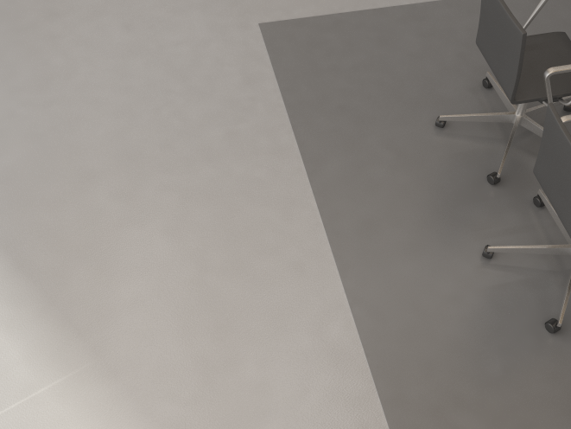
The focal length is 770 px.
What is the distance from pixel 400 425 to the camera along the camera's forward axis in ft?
9.35

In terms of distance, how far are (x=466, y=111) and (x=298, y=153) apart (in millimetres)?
912

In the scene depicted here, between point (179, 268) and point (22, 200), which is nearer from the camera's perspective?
point (179, 268)

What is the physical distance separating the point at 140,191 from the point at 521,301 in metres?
1.77

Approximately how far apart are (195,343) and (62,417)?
1.89 feet

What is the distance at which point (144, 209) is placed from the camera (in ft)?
11.5

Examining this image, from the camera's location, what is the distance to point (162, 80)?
407 cm

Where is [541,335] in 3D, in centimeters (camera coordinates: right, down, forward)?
(105, 49, 311)

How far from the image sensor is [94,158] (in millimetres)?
3707

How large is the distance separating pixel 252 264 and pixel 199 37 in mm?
1572

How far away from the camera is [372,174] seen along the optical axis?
144 inches

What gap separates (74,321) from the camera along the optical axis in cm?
313

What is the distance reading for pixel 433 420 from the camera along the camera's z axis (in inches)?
113

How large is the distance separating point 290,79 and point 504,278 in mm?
1564

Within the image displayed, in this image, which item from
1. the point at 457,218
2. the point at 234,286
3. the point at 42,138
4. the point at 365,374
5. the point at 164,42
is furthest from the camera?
the point at 164,42

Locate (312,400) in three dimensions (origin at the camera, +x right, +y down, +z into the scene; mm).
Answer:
(103, 714, 2918)

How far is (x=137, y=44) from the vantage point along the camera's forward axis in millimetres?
4248

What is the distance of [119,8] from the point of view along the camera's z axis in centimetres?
445

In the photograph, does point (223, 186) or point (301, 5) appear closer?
point (223, 186)

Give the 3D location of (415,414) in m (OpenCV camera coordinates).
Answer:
(0.49, 0.76, 2.88)

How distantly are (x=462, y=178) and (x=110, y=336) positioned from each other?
70.1 inches

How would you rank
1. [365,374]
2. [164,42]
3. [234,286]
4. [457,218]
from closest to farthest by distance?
1. [365,374]
2. [234,286]
3. [457,218]
4. [164,42]

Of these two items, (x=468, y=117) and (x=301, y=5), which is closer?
(x=468, y=117)
